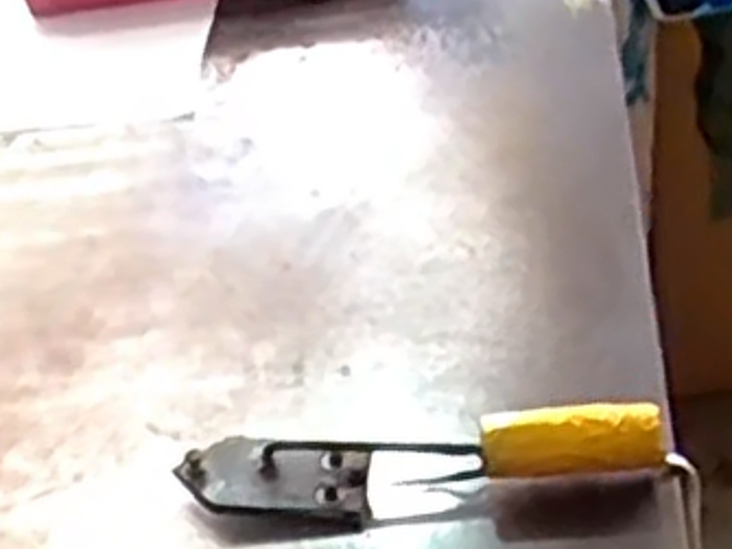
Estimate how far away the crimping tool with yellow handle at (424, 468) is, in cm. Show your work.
Opposite edges: (190, 494), (667, 445)
Real size ≈ 26.7 cm
Size in the image = sqrt((667 - 190)^2 + (494 - 445)^2) = 480 px
Focal length ≈ 1370 px
Depth = focal length * real size / size in the image = 1370 * 26.7 / 480 = 76.2 cm
